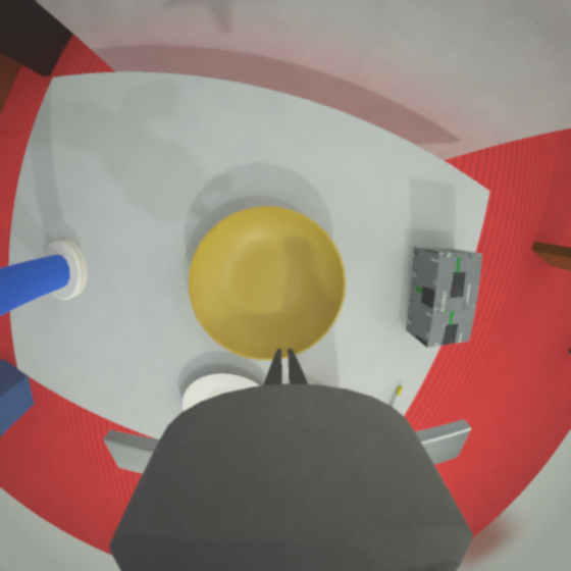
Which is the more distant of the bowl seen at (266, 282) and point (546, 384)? Point (546, 384) is further.
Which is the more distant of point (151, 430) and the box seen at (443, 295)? Point (151, 430) is further.
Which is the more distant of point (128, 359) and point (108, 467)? Point (108, 467) is further.
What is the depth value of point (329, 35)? Somewhere near 236 millimetres.
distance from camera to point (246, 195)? That's 310 millimetres.
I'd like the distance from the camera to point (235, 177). Roughly 305 millimetres from the viewpoint.
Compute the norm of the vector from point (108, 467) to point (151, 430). They're about 1644 millimetres apart.
